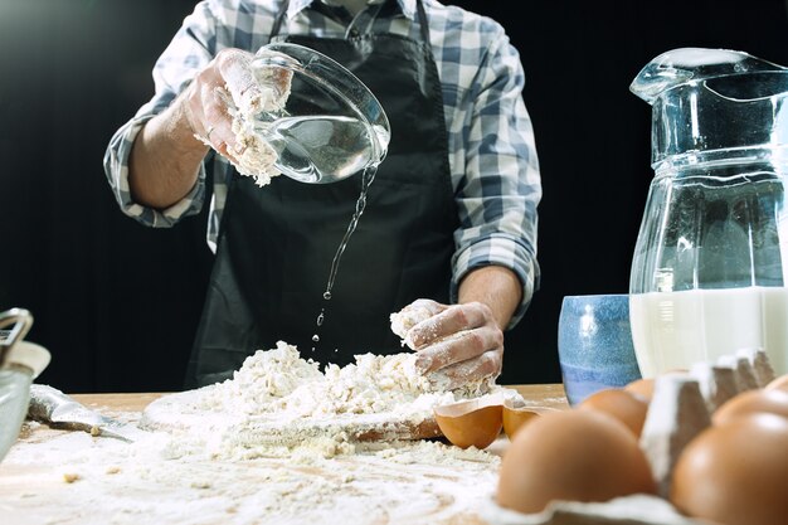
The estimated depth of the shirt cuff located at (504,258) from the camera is 142.3 cm.
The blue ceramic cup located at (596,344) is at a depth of 100.1 cm.
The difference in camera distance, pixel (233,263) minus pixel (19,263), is -57.5 cm.
